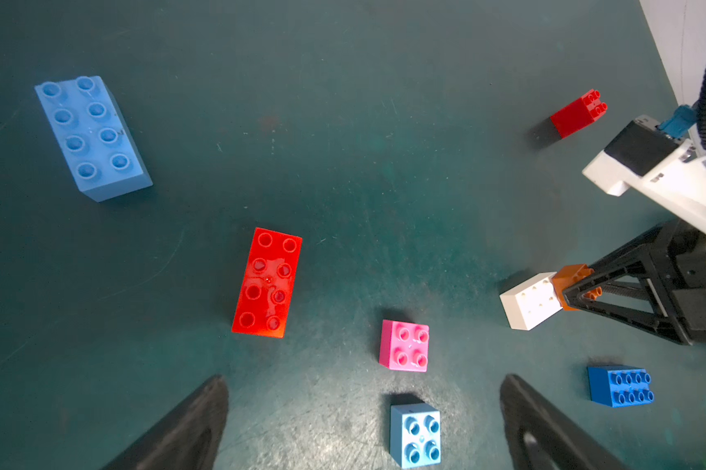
Question: gripper to the light-blue square brick at (416, 436) move?? left right up down fwd back
In centimetres, please.
Answer: Roughly 3.6 cm right, 11.2 cm down and 5.1 cm forward.

Question: What forward distance along the tool axis separates the fingertips from the pink brick at (403, 345)? In centimetres, please.
Answer: The pink brick at (403, 345): 8.5 cm.

Question: Ignoring left-right and up-down, how far ahead of the fingers along the tool axis is the blue brick at (619, 386)? In centimetres, please.
Answer: Approx. 12.2 cm.

Question: If I wanted my jaws lined up with the blue brick at (619, 386), how far would I slide sideways? In centimetres, please.
Answer: My estimate is 25.6 cm right.

Question: Left/right offset of the pink brick at (403, 345) with respect to the end effector? In centimetres, please.
Answer: Looks like 2.9 cm right.

